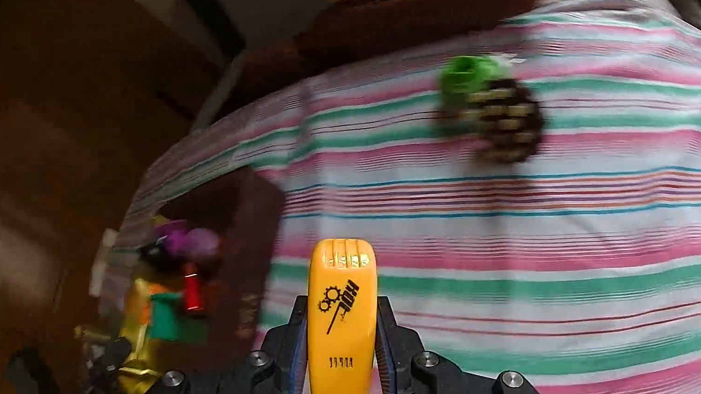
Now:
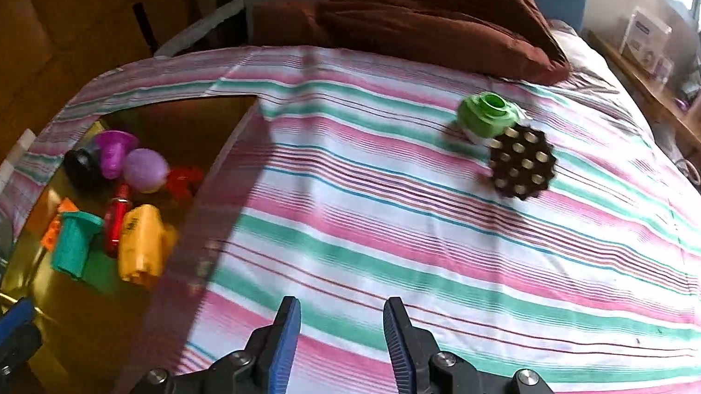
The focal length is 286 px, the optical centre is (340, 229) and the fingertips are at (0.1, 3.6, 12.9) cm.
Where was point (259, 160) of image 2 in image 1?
[279, 211]
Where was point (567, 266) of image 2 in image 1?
[598, 222]
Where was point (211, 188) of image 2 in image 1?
[244, 250]
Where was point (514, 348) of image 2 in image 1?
[532, 339]
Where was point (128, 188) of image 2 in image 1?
[193, 264]
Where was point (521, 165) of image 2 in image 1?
[502, 128]
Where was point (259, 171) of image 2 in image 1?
[279, 222]
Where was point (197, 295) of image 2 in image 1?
[250, 336]
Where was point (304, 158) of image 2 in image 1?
[311, 199]
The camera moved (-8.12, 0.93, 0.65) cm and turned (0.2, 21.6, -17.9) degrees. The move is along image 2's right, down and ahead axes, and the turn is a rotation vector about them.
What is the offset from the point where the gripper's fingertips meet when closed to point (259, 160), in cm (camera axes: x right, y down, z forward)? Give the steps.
Match in image 1: (279, 211)
Lens distortion: small
Without the rotation = (279, 211) rotated by (-0.2, -21.6, 17.9) degrees = (162, 169)
Shift in x = 162 - 259 = -97 px
Pixels from centre = 162 - 340 = -178 px
Depth = (focal length * move right - pixels from centre * move ahead) / shift = (286 * (-8.12) - (-178) * 0.65) / (-97) = (-2322.32 - (-115.7)) / (-97) = -2206.62 / (-97) = 22.7 cm
Right of the camera: about -6.8 cm
Down from the camera: about -5.7 cm
Offset = (right, down, depth) - fingertips = (-6.8, -5.7, 22.7) - (0.1, 3.6, 12.9) = (-6.9, -9.3, 9.8) cm
Would the fingertips close on that exact spot? no
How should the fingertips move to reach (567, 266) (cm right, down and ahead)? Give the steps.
Match in image 1: (598, 222)
Lens distortion: noticeable, but triangulation still works here
Without the rotation = (598, 222) rotated by (-0.2, -21.6, 17.9) degrees = (440, 273)
Shift in x = 440 - 567 = -127 px
Pixels from centre = 440 - 340 = 100 px
Depth = (focal length * move right - pixels from centre * move ahead) / shift = (286 * (-8.12) - 100 * 0.65) / (-127) = (-2322.32 - 65) / (-127) = -2387.32 / (-127) = 18.8 cm
Right of the camera: about 19.7 cm
Down from the camera: about 3.2 cm
Offset = (right, down, depth) - fingertips = (19.7, 3.2, 18.8) - (0.1, 3.6, 12.9) = (19.6, -0.4, 5.9) cm
Would the fingertips close on that exact spot? no
